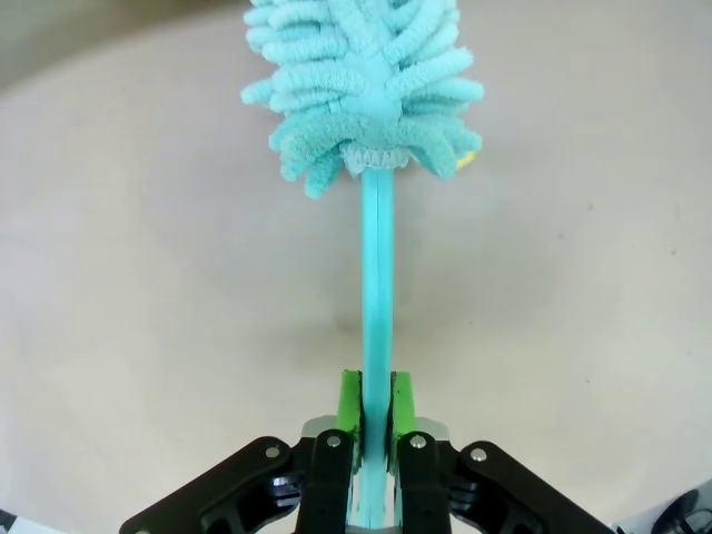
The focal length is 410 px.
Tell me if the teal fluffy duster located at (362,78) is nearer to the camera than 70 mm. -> nope
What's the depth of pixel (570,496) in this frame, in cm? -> 22.7 cm
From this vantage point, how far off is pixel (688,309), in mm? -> 187 mm
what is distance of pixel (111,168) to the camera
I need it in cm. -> 21.0 cm
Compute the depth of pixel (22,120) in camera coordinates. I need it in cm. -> 20.9 cm
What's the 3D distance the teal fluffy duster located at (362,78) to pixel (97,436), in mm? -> 317 mm
